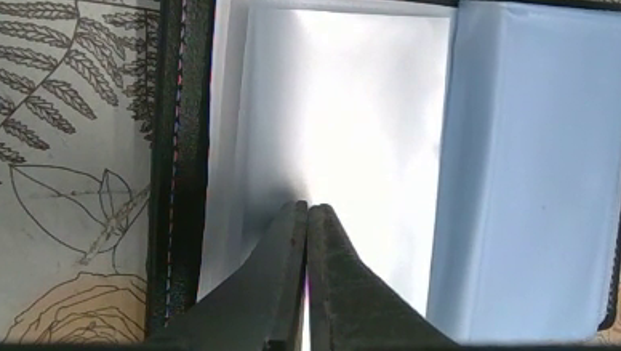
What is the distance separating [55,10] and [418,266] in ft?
0.343

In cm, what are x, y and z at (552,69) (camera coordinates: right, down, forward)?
(6.3, -2.7, 17.5)

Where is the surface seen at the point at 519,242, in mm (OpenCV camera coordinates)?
(55, 17, 182)

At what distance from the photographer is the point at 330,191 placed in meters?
0.158

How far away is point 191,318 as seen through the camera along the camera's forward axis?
87 millimetres

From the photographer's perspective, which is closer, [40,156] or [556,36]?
[40,156]

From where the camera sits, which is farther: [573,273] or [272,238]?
[573,273]

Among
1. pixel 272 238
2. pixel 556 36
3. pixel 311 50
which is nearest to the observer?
pixel 272 238

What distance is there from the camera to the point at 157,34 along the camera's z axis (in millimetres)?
134

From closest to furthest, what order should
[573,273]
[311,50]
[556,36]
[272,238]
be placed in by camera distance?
[272,238] → [311,50] → [556,36] → [573,273]

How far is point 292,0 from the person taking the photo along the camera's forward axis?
0.143 metres

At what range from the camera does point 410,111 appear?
165mm

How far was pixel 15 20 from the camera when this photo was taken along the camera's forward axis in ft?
0.393

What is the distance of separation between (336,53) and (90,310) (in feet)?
0.243

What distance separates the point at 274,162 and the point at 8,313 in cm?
5.9

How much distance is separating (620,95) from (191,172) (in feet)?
0.407

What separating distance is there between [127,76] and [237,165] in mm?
29

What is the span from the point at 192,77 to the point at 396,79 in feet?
0.167

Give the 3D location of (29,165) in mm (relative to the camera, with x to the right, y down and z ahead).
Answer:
(-52, -2, 127)

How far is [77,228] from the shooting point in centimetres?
13.4

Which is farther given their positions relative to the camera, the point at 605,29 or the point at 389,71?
the point at 605,29

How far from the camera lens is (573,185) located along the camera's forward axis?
0.619 feet

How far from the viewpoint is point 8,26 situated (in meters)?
0.120
